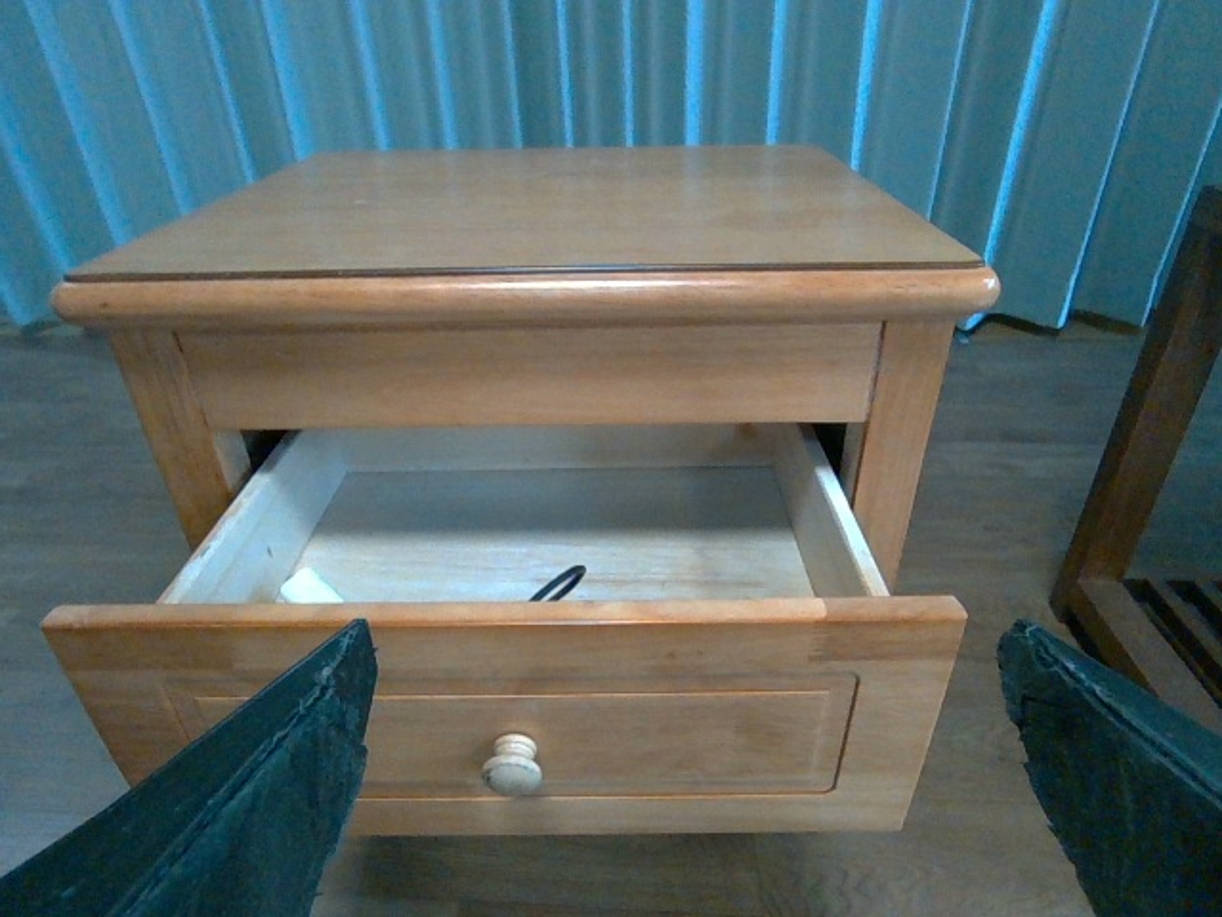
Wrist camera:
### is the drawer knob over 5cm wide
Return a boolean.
False

